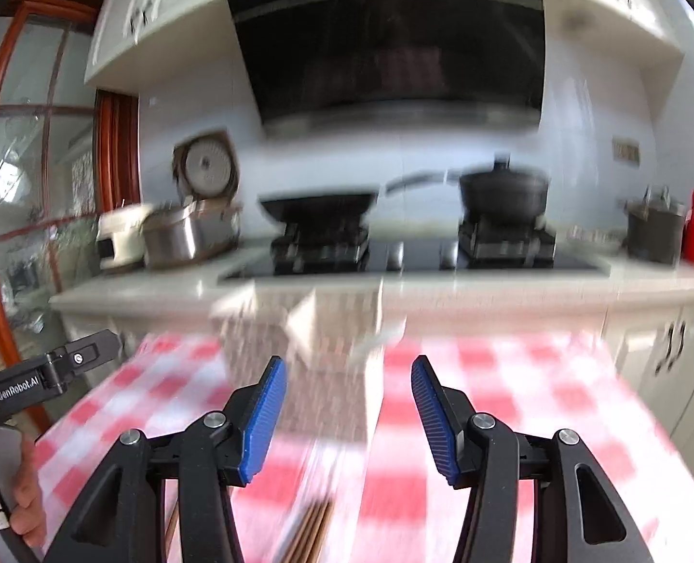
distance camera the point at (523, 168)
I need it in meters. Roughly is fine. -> 0.55 meters
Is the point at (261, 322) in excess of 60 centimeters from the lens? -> no
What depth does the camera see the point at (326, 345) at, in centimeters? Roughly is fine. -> 32 centimeters
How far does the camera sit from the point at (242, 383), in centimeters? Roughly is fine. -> 27 centimeters
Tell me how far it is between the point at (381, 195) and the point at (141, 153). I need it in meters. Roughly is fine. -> 1.13 meters
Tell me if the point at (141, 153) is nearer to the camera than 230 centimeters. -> yes
